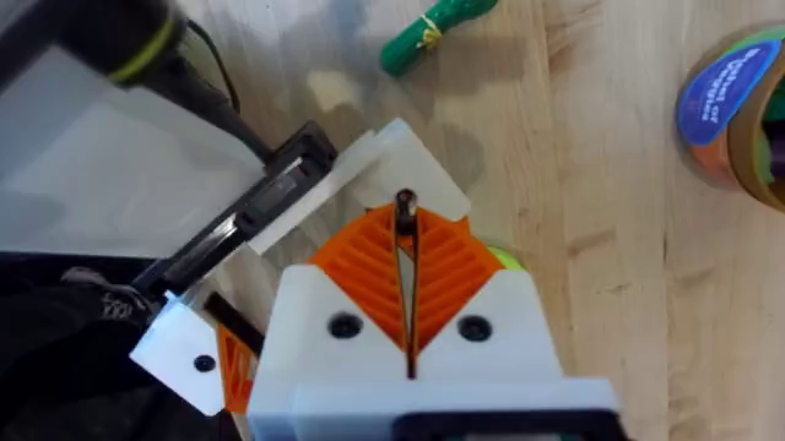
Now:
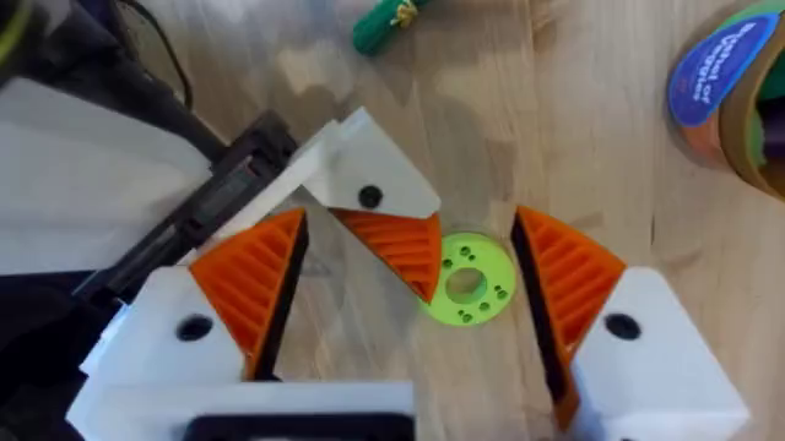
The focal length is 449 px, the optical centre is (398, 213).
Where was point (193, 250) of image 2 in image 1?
[244, 243]
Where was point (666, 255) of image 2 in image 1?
[679, 271]
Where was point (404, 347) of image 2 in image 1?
hidden
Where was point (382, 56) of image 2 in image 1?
[406, 77]
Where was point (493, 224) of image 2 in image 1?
[510, 238]
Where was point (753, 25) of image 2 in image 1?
[757, 50]
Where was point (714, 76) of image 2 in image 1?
[721, 98]
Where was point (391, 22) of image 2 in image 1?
[417, 45]
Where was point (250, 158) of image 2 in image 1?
[300, 160]
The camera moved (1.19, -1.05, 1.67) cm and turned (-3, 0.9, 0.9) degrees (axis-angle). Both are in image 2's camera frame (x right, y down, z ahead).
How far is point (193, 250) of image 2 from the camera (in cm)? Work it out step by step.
In image 1: (244, 243)
Lens distortion: small
With the camera's turn undone = (244, 243) rotated by (3, -0.9, -0.9) degrees = (237, 222)
Parallax in x = 237 - 193 = 44 px
Pixels from centre = 237 - 398 = -161 px
Depth = (focal length × move right - pixels from centre × move ahead) / parallax = (449 × 1.19 - (-161) × 1.67) / 44 = (534.31 - (-268.87)) / 44 = 803.18 / 44 = 18.3 cm
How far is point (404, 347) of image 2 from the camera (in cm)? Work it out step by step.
In image 1: hidden, so can't triangulate
Estimated depth ≈ 44.8 cm
